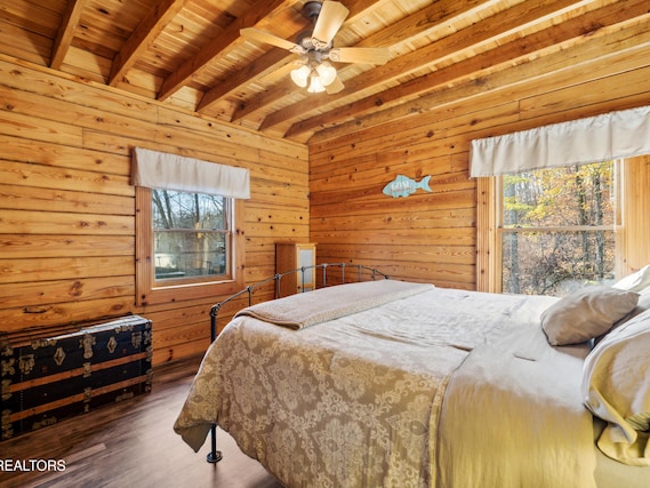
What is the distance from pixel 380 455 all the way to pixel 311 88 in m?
2.25

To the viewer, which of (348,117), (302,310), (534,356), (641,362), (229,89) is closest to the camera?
(641,362)

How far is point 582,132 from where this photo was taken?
2.59 m

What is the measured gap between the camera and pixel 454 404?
0.95 meters

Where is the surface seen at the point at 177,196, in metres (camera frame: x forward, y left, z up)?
(3.43, 1.57, 0.51)

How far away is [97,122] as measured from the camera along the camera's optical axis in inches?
112

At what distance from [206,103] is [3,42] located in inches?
58.6

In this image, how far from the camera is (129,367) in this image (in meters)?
2.57

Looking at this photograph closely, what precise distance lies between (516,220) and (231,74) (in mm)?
3082

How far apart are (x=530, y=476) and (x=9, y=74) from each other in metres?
3.81

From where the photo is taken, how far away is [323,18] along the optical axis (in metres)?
1.84

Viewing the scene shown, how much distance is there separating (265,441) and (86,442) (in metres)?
1.40

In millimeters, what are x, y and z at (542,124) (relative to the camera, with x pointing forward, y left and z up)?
(2821, -1930, 1066)

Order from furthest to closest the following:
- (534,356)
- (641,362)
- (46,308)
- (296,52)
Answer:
(46,308)
(296,52)
(534,356)
(641,362)

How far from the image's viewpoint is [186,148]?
3.42 meters

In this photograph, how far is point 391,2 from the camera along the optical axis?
2.16 m

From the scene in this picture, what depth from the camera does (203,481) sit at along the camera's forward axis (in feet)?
5.49

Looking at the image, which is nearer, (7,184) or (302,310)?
(302,310)

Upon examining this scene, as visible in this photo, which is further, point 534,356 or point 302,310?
point 302,310

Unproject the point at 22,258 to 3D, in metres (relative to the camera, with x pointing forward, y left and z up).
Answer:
(2.49, 2.33, -0.11)

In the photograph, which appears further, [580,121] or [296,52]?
[580,121]

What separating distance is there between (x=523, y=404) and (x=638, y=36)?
300cm

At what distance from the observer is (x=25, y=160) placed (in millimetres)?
2499
